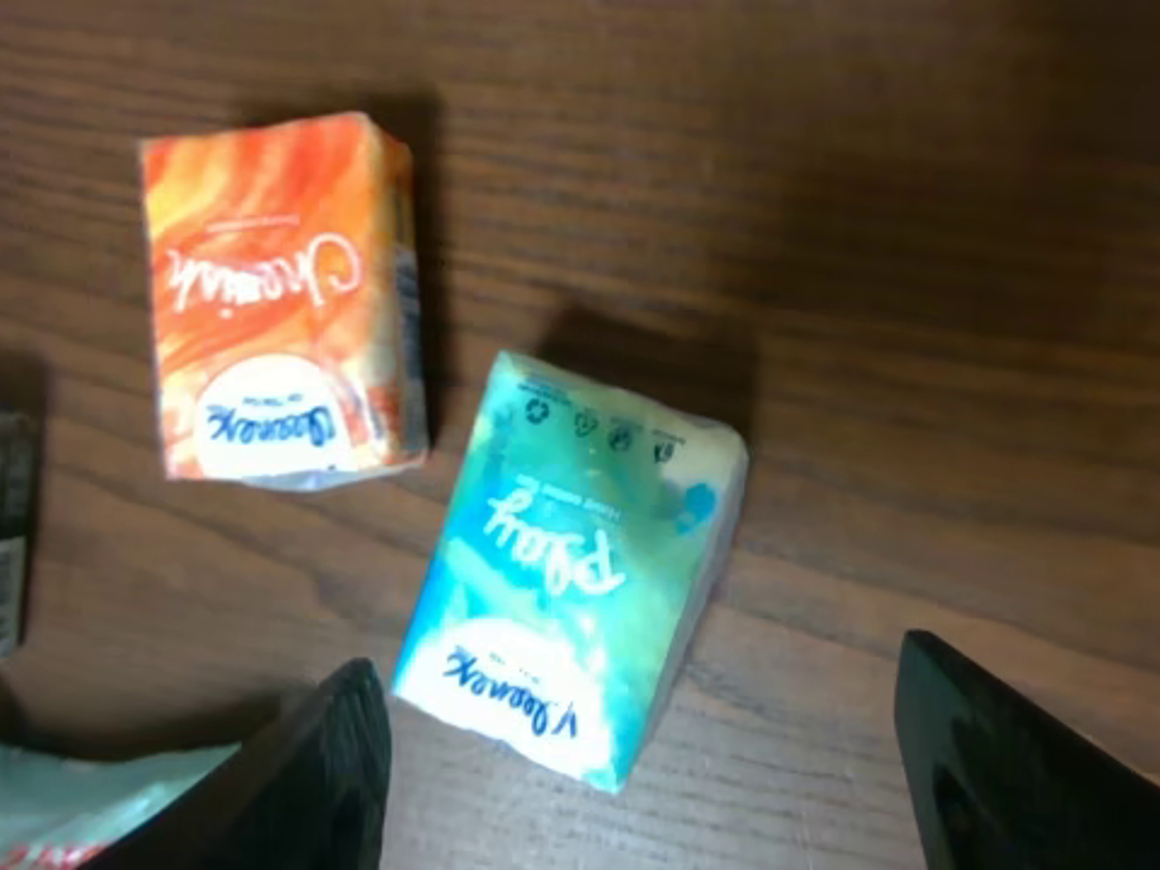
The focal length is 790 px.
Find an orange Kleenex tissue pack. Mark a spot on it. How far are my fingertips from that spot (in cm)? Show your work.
Where the fingertips would meet: pixel (619, 719), depth: about 9.5 cm
Orange Kleenex tissue pack: pixel (276, 201), depth: about 15.7 cm
Forward = object depth - fingertip depth = 15.7 - 9.5 = 6.2 cm
Right of the fingertips: about -6.9 cm
Down from the fingertips: about -8.1 cm
Distance = sqrt(forward^2 + right^2 + down^2) = sqrt(6.2^2 + (-6.9)^2 + (-8.1)^2) = 12.3 cm
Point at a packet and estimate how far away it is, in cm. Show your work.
Location: (583, 547)
Opposite edges: (512, 745), (631, 395)
Apparent span = sqrt((631 - 512)^2 + (745 - 395)^2) = 370 px
Physical span: about 7.1 cm
Distance from the camera = focal length * physical span / apparent span = 790 * 7.1 / 370 = 15.2 cm
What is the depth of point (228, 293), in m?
0.159
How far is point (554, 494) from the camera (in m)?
0.147
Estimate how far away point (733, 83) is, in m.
0.170
